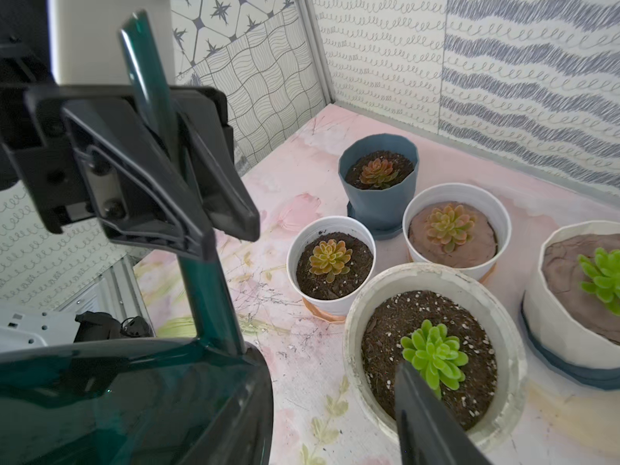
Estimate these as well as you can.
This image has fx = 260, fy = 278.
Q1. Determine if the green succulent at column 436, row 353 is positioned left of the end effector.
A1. no

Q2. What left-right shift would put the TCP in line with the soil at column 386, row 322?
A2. That's 0.067 m right.

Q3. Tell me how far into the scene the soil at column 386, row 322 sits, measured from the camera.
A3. It's about 0.307 m away.

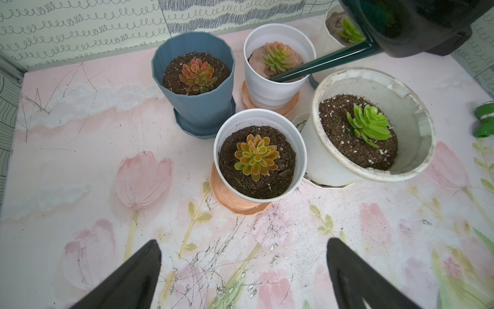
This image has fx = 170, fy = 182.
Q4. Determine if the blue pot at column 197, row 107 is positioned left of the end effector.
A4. yes

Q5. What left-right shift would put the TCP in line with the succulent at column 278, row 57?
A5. That's 0.062 m right.

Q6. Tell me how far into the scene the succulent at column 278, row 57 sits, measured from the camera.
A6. It's about 0.306 m away.

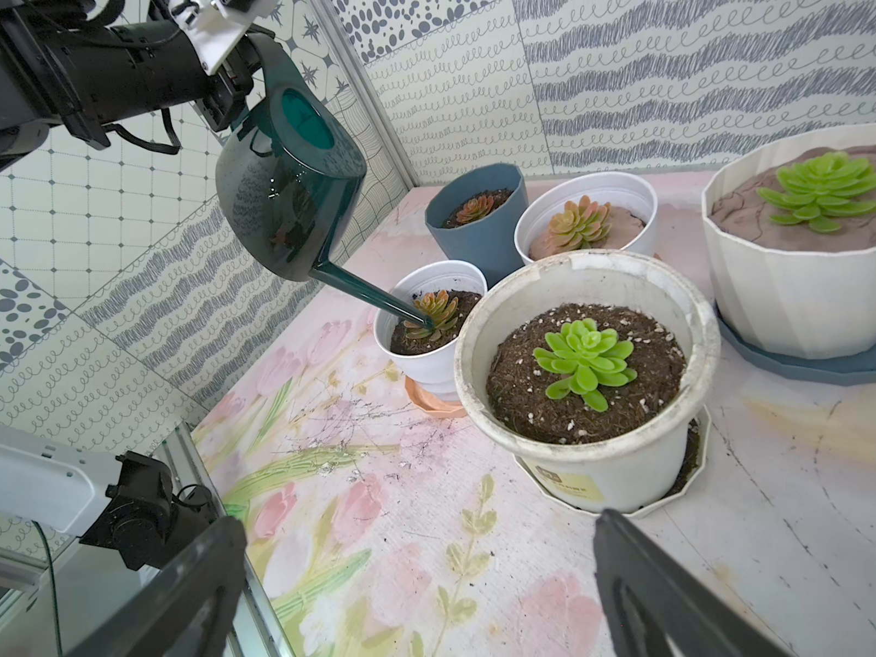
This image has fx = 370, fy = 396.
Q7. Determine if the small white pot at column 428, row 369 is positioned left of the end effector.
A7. no

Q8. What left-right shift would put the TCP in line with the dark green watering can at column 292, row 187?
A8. That's 0.114 m left.

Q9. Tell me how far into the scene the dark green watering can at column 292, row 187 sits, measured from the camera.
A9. It's about 0.337 m away.

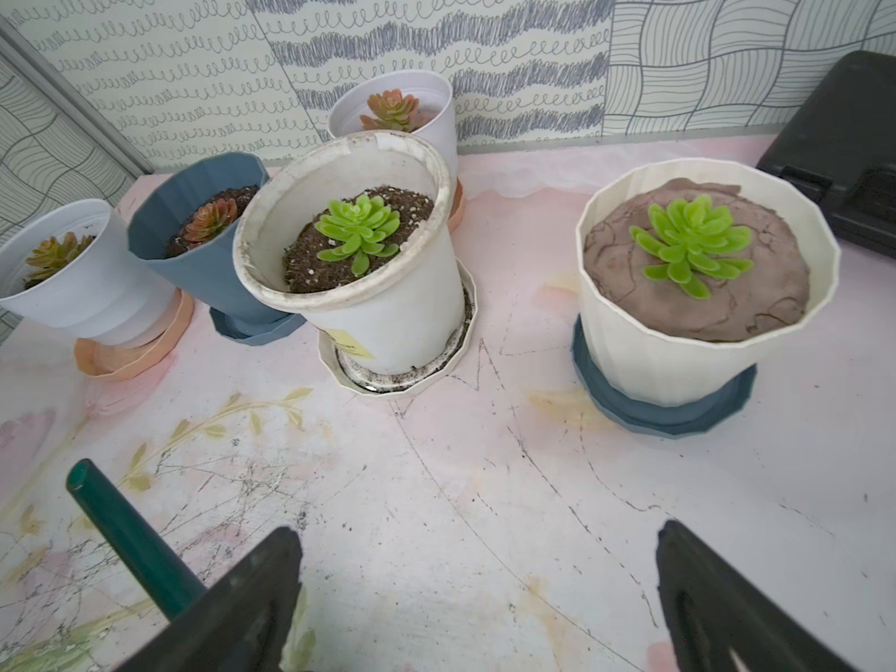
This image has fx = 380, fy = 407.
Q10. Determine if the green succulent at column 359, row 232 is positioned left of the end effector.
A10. yes

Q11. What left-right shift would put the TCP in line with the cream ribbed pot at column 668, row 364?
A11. That's 0.113 m right.

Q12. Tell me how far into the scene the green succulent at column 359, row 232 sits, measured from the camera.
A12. It's about 0.282 m away.

